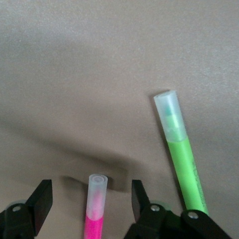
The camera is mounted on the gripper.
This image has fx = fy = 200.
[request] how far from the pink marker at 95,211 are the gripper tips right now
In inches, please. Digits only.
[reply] 0.5
